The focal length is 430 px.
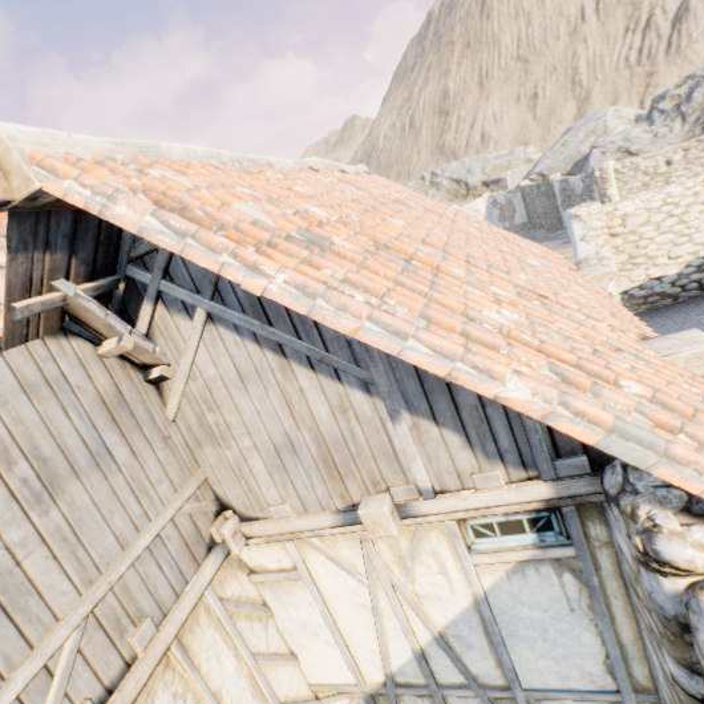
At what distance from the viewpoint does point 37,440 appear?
8.01ft

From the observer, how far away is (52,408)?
2.56m

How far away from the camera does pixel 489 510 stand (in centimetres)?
305

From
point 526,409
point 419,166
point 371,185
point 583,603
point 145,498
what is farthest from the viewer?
point 419,166

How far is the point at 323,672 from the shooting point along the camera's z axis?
4.27 metres

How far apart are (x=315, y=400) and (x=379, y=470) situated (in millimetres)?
681

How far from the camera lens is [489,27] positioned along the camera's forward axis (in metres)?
66.9

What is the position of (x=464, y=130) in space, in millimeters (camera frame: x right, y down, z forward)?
(16547, -32850, 62417)

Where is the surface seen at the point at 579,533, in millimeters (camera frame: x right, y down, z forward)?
(1526, 1211, 2948)

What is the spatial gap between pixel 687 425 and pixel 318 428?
2095mm

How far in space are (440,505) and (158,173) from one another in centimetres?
280

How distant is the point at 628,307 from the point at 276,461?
11.9m

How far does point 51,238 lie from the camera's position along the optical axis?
2.32 m

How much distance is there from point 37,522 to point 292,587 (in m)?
2.32

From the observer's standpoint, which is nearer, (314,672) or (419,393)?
(419,393)

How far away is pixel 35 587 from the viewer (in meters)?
2.25

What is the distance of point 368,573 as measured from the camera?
3584 mm

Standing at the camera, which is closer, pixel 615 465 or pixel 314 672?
pixel 615 465

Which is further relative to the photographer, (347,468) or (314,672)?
(314,672)

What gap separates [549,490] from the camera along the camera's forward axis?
277 centimetres

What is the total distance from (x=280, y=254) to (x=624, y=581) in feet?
10.3

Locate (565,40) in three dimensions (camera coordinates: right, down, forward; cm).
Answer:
(2837, -4165, 5628)

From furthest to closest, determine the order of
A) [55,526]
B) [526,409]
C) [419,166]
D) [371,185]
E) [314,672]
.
[419,166], [371,185], [314,672], [55,526], [526,409]
